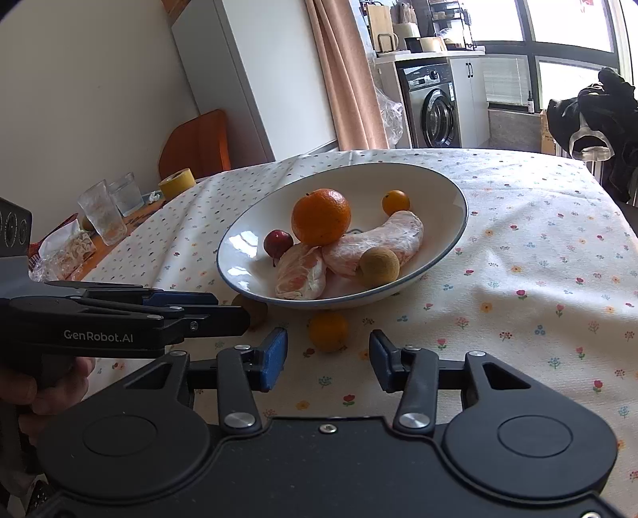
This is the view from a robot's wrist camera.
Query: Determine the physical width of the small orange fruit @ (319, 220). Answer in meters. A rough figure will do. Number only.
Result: 0.04
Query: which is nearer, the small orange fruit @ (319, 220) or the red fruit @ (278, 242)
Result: small orange fruit
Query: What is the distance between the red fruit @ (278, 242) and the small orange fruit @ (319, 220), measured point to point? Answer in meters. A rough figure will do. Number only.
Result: 0.06
